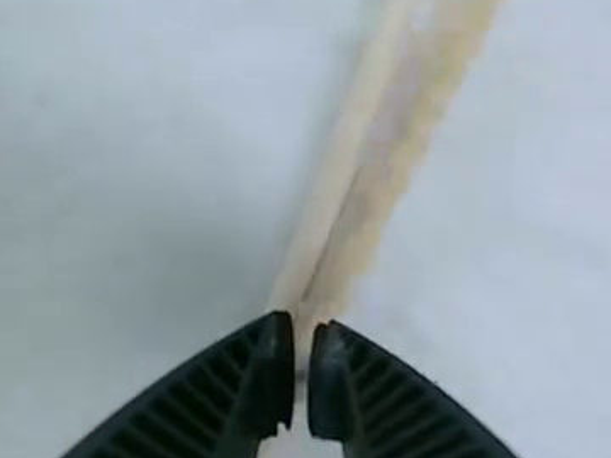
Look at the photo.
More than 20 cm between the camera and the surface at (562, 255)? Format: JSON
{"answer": false}
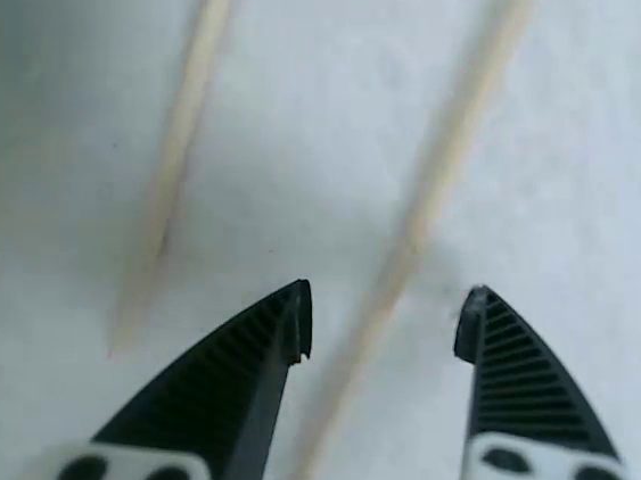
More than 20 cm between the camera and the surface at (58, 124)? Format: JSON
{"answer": false}
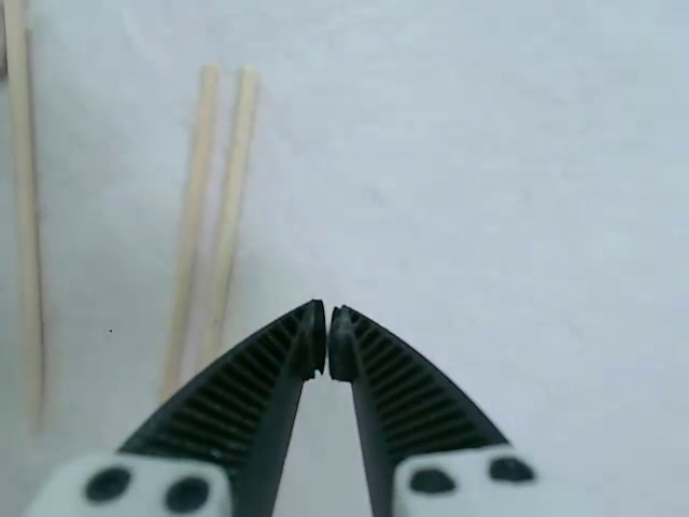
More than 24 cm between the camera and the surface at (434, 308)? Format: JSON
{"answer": false}
